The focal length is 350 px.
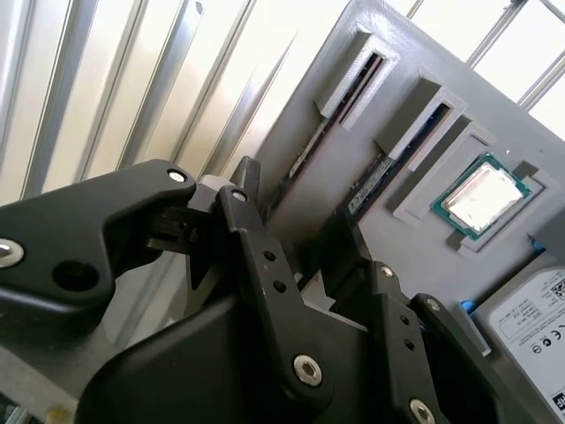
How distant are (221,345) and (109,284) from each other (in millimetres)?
24

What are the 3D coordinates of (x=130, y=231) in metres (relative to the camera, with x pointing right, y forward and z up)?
(-0.040, 0.091, -0.005)

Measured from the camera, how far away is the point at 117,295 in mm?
226

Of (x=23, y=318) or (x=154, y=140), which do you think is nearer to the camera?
(x=23, y=318)

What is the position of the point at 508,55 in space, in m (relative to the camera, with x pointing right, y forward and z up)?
(0.106, 0.161, 0.073)

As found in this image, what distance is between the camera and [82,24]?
0.15 metres

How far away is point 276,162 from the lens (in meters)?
0.18

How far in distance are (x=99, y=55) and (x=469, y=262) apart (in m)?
0.23

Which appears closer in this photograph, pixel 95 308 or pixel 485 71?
pixel 95 308

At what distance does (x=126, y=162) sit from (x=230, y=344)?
14.4 cm

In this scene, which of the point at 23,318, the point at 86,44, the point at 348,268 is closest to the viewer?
the point at 23,318

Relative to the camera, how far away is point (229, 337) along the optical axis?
70 millimetres

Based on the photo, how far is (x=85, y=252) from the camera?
0.06 metres

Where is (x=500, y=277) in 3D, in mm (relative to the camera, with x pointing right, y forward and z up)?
(137, 217, -42)

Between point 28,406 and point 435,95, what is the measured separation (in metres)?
0.16

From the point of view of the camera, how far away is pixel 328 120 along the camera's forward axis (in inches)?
5.86

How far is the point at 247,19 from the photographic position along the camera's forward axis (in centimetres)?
15.2

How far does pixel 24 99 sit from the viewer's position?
167 mm

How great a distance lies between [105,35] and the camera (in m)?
0.15

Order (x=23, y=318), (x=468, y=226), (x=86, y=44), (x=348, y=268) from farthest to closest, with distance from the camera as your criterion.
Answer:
(x=468, y=226)
(x=86, y=44)
(x=348, y=268)
(x=23, y=318)

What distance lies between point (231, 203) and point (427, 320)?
71 mm

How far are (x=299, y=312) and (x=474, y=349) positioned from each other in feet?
0.20

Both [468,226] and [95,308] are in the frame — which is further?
[468,226]
